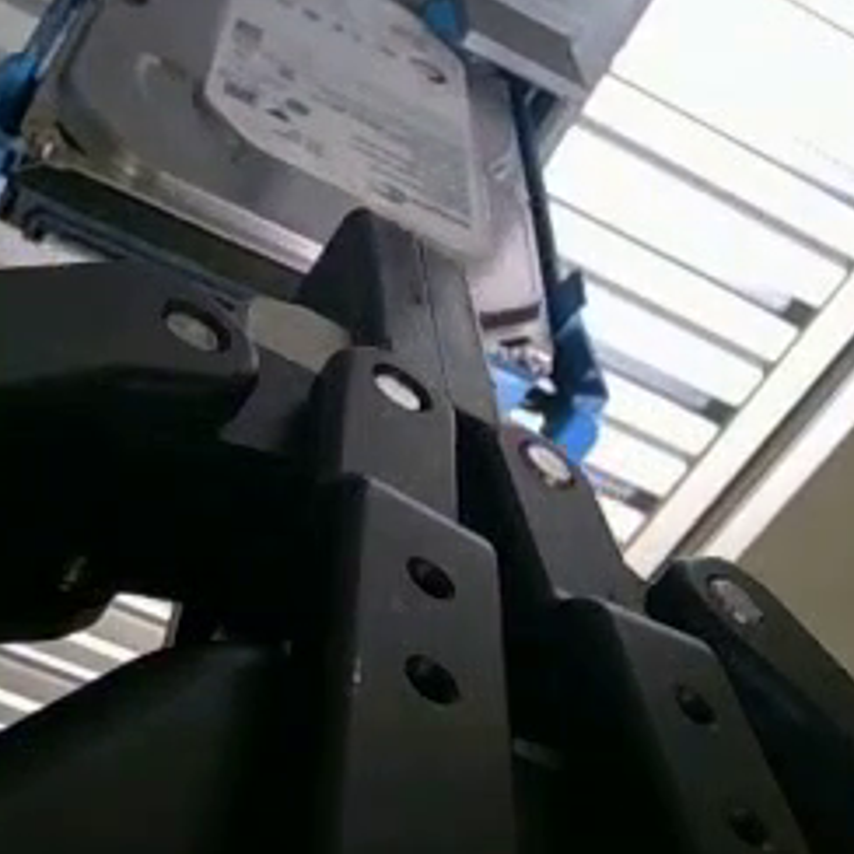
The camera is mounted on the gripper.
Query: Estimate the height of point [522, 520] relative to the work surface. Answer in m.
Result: around 0.262 m
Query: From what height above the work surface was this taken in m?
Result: around 0.350 m
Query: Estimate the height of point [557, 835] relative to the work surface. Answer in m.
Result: around 0.293 m
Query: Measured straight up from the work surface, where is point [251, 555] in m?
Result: around 0.266 m
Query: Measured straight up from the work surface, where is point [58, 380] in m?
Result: around 0.270 m
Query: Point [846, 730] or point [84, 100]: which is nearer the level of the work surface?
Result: point [84, 100]
